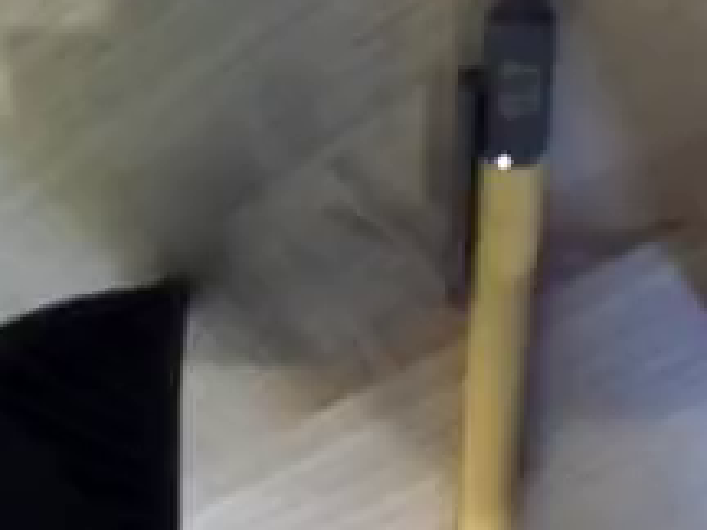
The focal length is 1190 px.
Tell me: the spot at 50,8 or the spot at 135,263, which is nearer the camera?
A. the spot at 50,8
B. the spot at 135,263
A. the spot at 50,8
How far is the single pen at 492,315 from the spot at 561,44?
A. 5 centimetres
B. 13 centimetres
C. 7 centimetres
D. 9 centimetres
A. 5 centimetres
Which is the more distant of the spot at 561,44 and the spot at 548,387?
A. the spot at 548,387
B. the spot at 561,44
A. the spot at 548,387
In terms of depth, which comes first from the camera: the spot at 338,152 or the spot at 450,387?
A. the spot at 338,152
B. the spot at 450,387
A. the spot at 338,152
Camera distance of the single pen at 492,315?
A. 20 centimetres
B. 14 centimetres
A. 20 centimetres
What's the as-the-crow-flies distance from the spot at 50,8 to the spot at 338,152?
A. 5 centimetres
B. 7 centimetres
A. 5 centimetres
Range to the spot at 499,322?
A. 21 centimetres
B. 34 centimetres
A. 21 centimetres
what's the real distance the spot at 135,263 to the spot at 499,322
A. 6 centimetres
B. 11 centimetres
A. 6 centimetres
